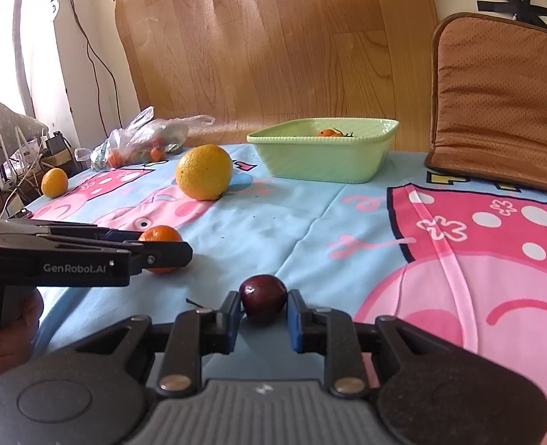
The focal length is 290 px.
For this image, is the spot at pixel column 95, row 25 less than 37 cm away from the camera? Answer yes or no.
No.
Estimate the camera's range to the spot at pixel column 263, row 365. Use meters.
0.136 m.
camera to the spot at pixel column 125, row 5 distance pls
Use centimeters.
56.4 cm.
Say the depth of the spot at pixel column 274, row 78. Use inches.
20.5 in.
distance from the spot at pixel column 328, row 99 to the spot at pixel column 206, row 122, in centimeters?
27.6 cm.
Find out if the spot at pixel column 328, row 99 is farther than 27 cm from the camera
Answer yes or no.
Yes.
